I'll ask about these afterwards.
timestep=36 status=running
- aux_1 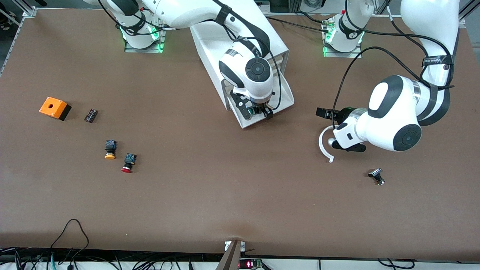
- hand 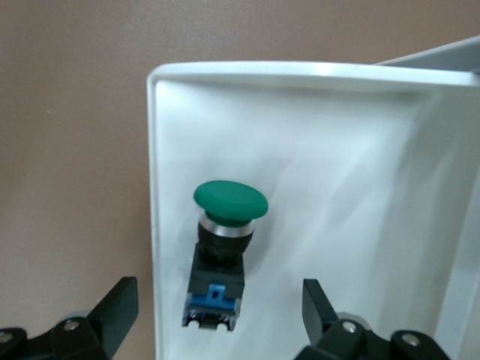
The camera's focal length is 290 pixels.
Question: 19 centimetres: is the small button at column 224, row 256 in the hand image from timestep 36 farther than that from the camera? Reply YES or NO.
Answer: NO

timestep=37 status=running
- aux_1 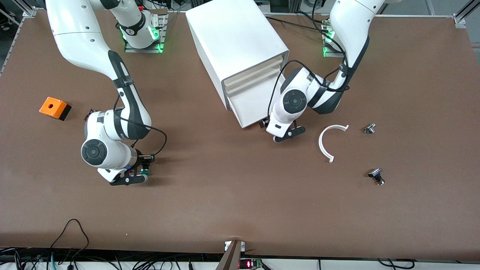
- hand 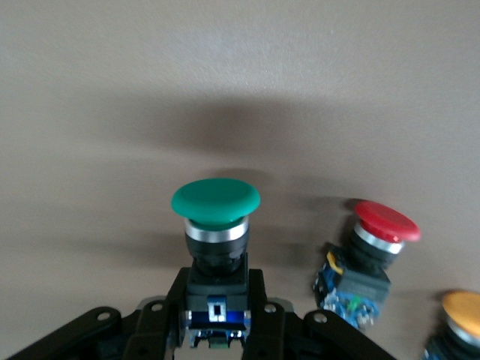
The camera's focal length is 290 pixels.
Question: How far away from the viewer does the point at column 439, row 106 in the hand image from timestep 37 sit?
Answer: Estimated at 17.4 centimetres.

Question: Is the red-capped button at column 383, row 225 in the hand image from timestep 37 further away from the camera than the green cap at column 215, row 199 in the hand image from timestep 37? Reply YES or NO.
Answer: YES

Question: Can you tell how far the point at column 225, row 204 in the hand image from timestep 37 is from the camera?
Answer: It's roughly 12.6 centimetres from the lens.

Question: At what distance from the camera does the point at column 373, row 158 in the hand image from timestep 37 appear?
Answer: About 18.3 centimetres from the camera.

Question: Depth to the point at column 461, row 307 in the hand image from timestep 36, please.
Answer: 14.1 centimetres, roughly.

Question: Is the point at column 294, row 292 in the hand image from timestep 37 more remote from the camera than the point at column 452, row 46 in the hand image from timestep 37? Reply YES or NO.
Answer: YES

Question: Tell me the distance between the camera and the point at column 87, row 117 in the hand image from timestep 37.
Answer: Roughly 17.9 centimetres.

